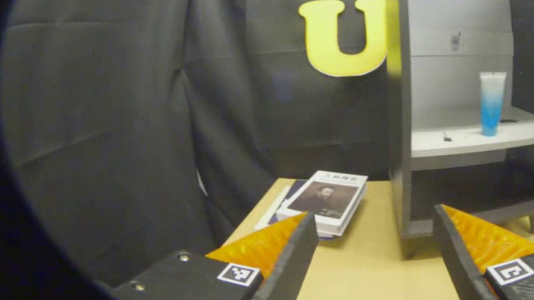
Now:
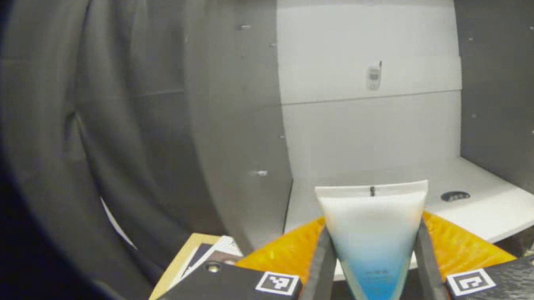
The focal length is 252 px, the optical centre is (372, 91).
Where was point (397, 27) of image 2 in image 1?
[471, 10]
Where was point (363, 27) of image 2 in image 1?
[449, 9]
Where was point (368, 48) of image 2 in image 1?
[453, 23]
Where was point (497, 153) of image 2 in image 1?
out of view
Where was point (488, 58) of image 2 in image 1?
[530, 33]
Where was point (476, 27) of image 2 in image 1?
[523, 12]
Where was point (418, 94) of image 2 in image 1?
[484, 56]
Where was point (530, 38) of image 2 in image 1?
out of view
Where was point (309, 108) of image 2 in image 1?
[413, 60]
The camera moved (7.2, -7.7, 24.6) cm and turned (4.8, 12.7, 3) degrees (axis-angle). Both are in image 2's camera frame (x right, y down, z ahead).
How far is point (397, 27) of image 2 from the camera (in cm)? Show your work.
In image 1: (471, 10)
Lens distortion: too large to triangulate
Depth: about 49.4 cm
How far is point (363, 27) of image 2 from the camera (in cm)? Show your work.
In image 1: (449, 9)
Lens distortion: too large to triangulate
Depth: about 47.8 cm
